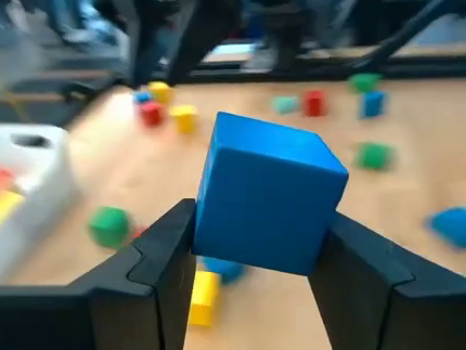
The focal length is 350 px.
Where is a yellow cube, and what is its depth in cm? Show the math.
Pixel: (184, 112)
Edge pixels: (184, 105), (184, 132)
Apparent size = 132 - 105 = 27 px
Actual size: about 4.3 cm
Depth = focal length * actual size / apparent size = 350 * 4.3 / 27 = 55.7 cm
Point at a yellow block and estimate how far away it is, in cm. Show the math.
Pixel: (206, 281)
Edge pixels: (200, 324), (208, 272)
Apparent size = sqrt((208 - 200)^2 + (324 - 272)^2) = 53 px
Actual size: about 4.0 cm
Depth = focal length * actual size / apparent size = 350 * 4.0 / 53 = 26.4 cm
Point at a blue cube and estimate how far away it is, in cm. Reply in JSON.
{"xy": [273, 181], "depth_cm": 8.0}
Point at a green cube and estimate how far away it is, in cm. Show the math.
Pixel: (107, 224)
Edge pixels: (89, 227), (129, 227)
Apparent size = 129 - 89 = 40 px
Actual size: about 3.9 cm
Depth = focal length * actual size / apparent size = 350 * 3.9 / 40 = 34.1 cm
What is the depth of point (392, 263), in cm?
6.6
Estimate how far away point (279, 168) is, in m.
0.079
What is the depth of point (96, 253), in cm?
36.2
